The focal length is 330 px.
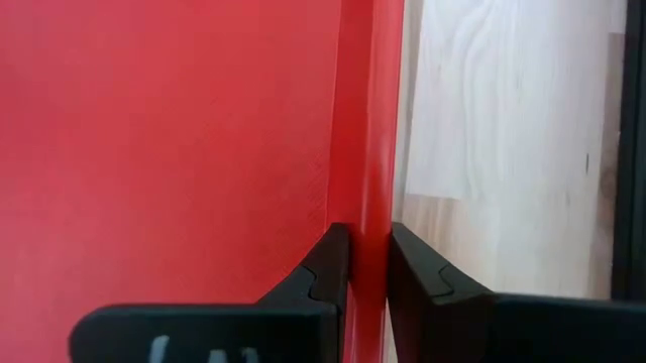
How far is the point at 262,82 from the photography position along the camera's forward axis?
0.131 m

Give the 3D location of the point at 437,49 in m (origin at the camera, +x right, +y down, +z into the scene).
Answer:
(0.051, -0.060, 0.146)

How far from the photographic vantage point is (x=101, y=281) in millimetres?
129

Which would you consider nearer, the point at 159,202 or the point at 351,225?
the point at 351,225

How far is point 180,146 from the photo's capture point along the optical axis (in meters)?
0.130

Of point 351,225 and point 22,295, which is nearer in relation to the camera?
point 351,225

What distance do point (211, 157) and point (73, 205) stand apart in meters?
0.059

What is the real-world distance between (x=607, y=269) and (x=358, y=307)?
0.131 m

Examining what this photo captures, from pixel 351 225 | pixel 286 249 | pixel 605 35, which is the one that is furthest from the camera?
pixel 605 35

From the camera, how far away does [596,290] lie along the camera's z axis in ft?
0.470

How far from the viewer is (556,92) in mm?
147

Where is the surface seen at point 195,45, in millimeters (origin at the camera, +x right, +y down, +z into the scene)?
(-52, -56, 131)

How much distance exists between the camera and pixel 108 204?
13.0 centimetres

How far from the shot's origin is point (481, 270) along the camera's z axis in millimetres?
142

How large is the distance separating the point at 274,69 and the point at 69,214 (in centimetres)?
10.1

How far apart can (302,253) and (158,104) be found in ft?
0.272

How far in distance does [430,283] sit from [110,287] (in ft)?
0.413

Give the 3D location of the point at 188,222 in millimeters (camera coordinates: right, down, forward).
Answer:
(-54, 15, 130)

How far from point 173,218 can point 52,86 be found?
0.073 m

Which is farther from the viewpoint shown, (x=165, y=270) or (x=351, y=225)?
(x=165, y=270)

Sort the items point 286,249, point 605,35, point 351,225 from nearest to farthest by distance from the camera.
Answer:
point 351,225 < point 286,249 < point 605,35

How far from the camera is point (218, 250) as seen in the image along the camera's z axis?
129 mm

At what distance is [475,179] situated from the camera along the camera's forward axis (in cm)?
14.4
